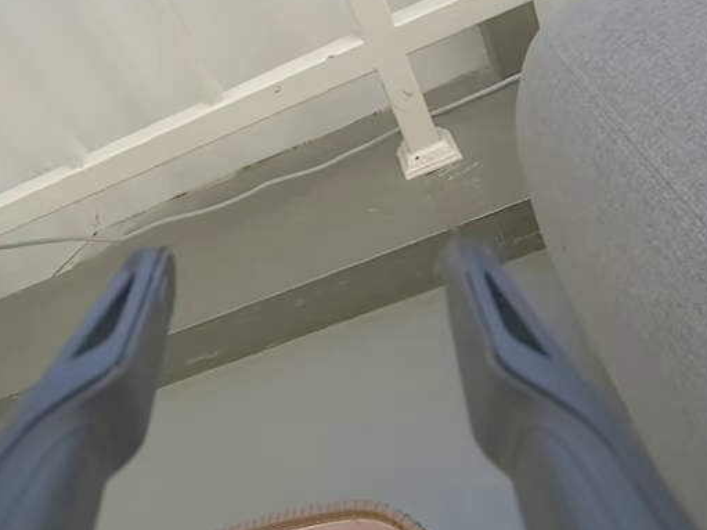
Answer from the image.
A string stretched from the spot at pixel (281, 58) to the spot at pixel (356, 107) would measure 13.5 centimetres.
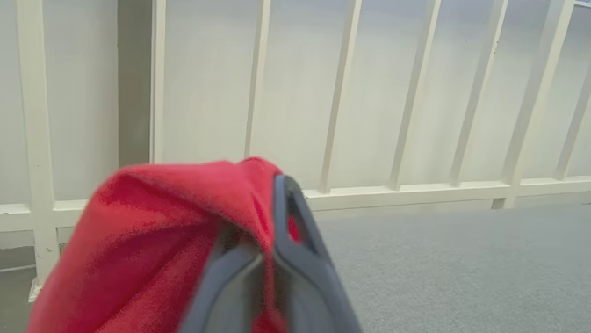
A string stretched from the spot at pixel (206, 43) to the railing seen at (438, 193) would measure 67.5 centimetres.
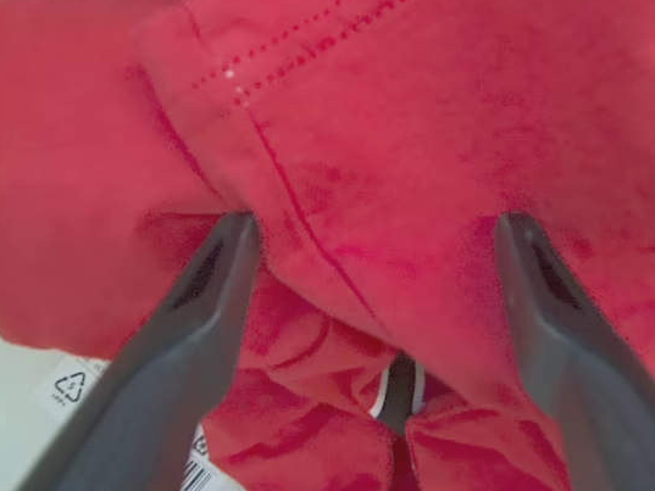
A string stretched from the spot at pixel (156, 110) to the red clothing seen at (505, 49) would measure 6.0 centimetres.
